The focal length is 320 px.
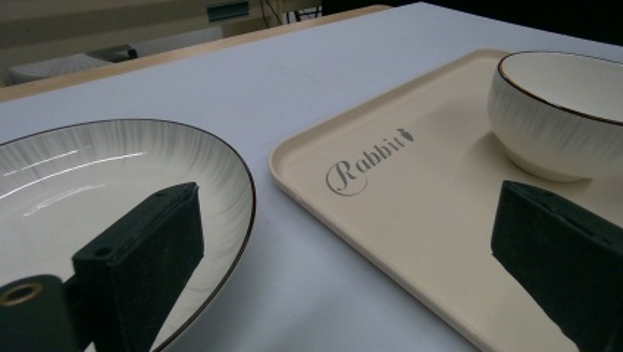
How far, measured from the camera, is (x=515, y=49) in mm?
456

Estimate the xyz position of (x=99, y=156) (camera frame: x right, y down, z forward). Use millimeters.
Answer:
(-142, -14, 212)

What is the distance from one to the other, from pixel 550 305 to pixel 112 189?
22.5cm

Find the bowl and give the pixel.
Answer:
(564,103)

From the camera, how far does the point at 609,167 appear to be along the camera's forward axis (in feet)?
0.61

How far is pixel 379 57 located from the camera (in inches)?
16.15

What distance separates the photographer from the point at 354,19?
0.54 m

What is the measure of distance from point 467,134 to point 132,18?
130.8 cm

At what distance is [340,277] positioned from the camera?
16.6 cm

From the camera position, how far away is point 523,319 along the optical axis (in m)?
0.15

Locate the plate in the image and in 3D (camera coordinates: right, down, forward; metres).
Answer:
[88, 176], at (-0.145, 0.000, 0.206)

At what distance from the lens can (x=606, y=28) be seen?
2.215 ft

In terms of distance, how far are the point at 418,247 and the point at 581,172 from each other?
11.5 centimetres

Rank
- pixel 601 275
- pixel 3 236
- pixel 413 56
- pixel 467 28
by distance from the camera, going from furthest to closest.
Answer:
1. pixel 467 28
2. pixel 413 56
3. pixel 3 236
4. pixel 601 275

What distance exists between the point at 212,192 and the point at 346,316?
106mm

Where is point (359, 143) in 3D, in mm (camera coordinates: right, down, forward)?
(38, -27, 257)

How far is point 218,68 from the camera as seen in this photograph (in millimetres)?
369

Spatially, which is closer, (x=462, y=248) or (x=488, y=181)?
(x=462, y=248)

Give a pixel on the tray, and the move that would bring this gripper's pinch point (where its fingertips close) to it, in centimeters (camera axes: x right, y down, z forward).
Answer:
(410, 198), offset (5.6, 0.7, 9.7)

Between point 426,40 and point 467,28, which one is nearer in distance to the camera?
point 426,40
